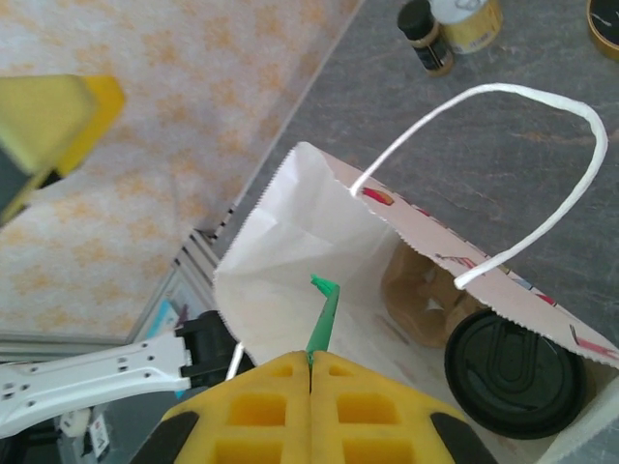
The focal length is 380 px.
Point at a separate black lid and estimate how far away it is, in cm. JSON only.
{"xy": [515, 381], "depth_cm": 25.4}
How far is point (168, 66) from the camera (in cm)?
57.8
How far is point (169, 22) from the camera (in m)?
0.551
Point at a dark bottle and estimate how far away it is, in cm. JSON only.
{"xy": [418, 23], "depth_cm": 43.5}
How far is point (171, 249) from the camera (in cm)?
75.0
